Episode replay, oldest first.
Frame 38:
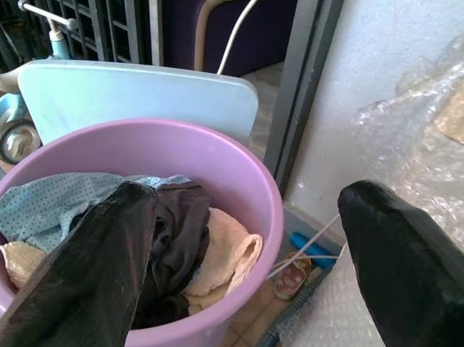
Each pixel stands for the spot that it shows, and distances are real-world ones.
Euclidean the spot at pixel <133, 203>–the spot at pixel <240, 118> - 439 mm
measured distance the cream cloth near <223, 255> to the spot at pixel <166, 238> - 75 mm
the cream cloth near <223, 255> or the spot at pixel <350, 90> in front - The cream cloth near <223, 255>
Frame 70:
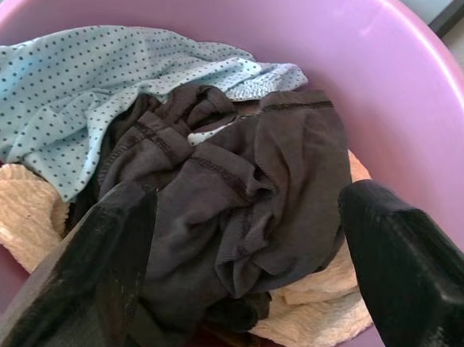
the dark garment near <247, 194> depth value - 178 mm
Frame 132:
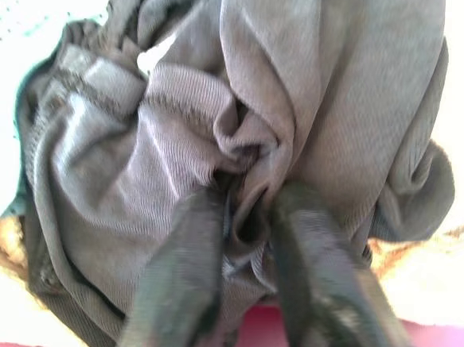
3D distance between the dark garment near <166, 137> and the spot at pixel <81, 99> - 43 mm
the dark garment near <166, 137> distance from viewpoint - 95 mm
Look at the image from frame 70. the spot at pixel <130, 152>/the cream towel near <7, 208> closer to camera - The cream towel near <7, 208>
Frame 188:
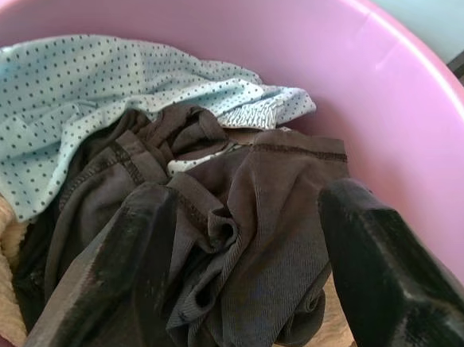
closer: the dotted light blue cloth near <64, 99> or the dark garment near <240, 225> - The dark garment
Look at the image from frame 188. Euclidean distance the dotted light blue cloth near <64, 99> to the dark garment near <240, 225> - 140 mm
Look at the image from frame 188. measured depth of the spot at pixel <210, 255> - 149 mm
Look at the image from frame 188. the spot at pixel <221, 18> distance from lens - 238 mm
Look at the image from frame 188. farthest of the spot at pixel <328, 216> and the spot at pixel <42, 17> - The spot at pixel <42, 17>
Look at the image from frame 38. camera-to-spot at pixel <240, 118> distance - 508 mm
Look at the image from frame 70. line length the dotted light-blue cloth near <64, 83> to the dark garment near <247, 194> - 138 mm
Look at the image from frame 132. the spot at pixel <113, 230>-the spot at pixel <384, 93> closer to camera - The spot at pixel <384, 93>
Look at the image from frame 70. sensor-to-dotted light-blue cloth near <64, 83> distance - 203 mm
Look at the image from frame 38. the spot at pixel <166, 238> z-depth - 346 mm
